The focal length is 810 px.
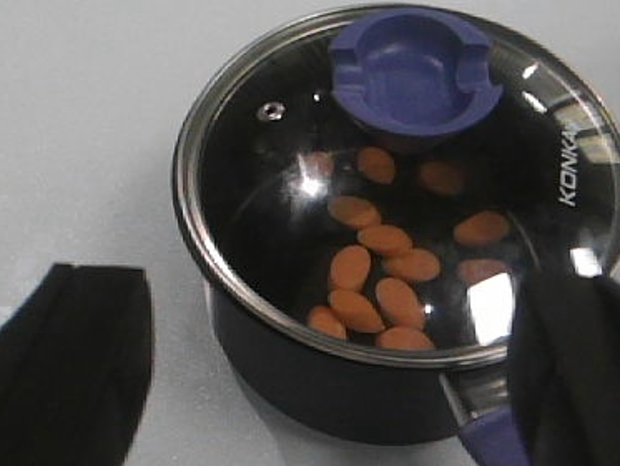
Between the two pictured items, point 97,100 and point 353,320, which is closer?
point 353,320

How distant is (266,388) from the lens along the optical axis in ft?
1.113

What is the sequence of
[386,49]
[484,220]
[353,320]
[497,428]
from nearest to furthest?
[497,428] → [386,49] → [353,320] → [484,220]

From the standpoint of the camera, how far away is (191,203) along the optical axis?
0.299 m

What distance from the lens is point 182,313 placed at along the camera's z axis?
0.377m

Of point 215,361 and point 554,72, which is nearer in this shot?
point 554,72

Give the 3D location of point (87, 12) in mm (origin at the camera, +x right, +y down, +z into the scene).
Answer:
(-136, -134, 489)

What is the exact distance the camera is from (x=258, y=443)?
0.347 meters

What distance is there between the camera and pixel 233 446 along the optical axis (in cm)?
34.7

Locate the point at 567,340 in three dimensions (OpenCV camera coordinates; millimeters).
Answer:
(30, 12, 97)

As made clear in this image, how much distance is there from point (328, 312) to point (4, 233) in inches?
6.43

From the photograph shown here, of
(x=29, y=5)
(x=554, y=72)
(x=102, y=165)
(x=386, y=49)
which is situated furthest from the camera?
(x=29, y=5)

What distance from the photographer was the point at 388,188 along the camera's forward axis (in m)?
0.397

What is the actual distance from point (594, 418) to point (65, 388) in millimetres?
54

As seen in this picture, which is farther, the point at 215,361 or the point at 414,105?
the point at 215,361

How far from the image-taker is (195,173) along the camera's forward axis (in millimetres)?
308

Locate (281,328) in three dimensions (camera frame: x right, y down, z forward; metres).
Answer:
(-0.009, 0.031, 0.273)

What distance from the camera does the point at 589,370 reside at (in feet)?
0.302

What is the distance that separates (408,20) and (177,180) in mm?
103

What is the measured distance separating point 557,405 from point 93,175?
0.358 meters

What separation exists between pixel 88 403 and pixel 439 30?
8.91 inches

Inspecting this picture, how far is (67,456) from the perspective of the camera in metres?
0.079

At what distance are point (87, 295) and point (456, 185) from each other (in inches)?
12.27
